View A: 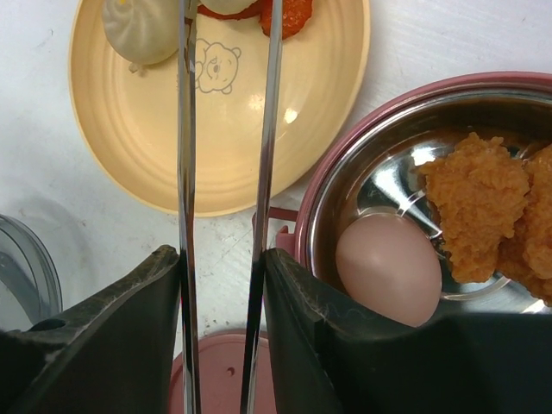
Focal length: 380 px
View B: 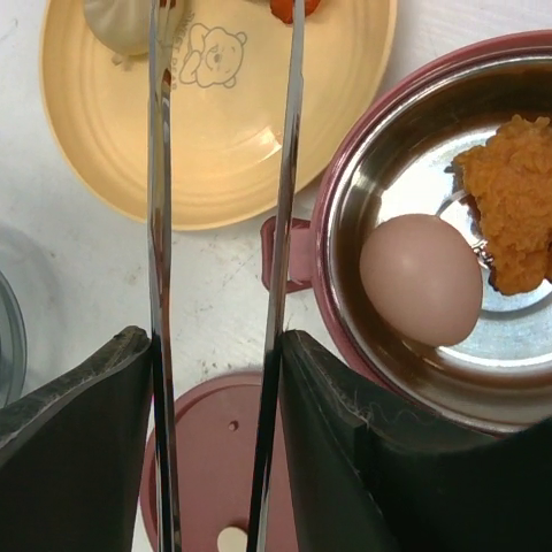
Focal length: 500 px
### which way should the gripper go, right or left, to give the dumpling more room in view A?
right

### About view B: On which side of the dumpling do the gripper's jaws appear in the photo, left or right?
right

